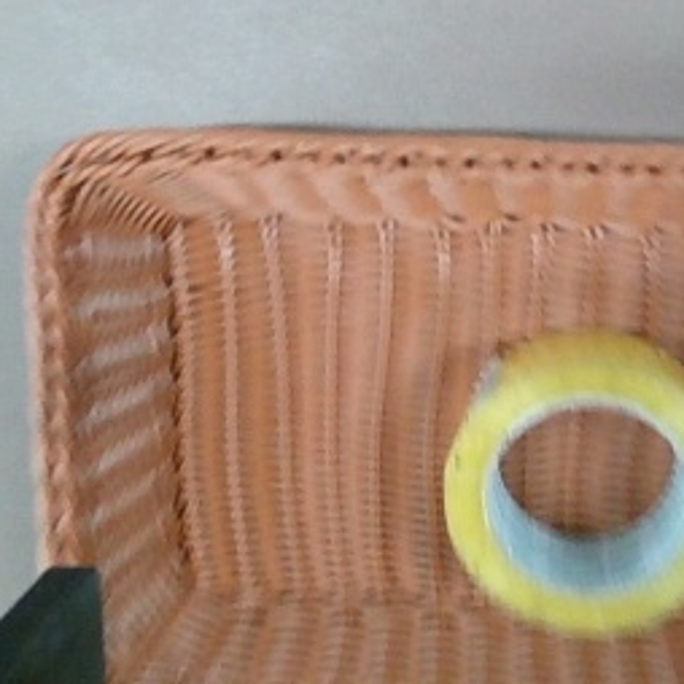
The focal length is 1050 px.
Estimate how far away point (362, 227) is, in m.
0.438
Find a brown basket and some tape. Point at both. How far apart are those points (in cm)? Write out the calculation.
Brown basket: pixel (273, 316), depth ≈ 44.5 cm
Tape: pixel (585, 585), depth ≈ 41.5 cm
Offset across the image ≈ 16.7 cm
Depth offset = 44.5 - 41.5 = 3.0 cm
Total distance = sqrt(offset across the image^2 + depth offset^2) = sqrt(16.7^2 + 3.0^2) = 17.0 cm
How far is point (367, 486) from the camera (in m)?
0.458
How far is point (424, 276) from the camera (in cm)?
44.1
